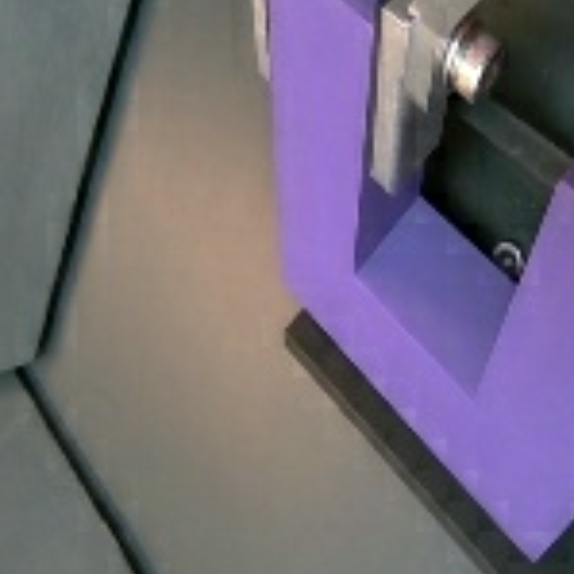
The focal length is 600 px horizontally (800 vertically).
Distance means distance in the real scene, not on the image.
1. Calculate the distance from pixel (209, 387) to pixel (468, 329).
0.147 meters
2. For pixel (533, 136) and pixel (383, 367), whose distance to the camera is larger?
pixel (383, 367)
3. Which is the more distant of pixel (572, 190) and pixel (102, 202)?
pixel (102, 202)
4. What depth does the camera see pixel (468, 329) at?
0.159 meters
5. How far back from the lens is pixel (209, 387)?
0.277 meters
